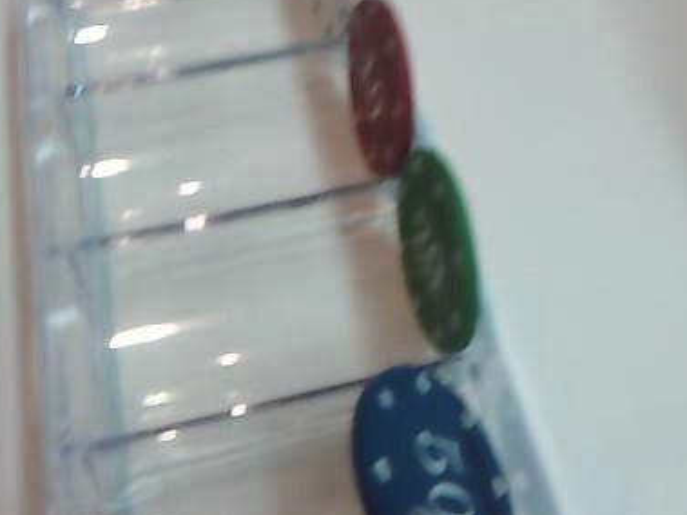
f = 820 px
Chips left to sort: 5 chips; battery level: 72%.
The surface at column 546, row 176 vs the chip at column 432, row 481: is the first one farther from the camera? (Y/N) Y
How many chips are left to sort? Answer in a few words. 5 chips
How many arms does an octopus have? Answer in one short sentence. An octopus has eight arms.
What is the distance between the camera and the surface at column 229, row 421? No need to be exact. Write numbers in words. one hundred fifty-nine millimetres
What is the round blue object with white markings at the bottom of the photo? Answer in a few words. A blue poker chip
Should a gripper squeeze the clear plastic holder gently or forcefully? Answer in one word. Gently
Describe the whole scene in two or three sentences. A clear plastic rack with several compartments sits on a pale surface, with bright reflections on its walls. Three round chips, one red, one green and one blue, stand along its right side. The picture is rather blurry.
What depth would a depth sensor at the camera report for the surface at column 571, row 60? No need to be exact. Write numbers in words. one hundred ninety-nine millimetres
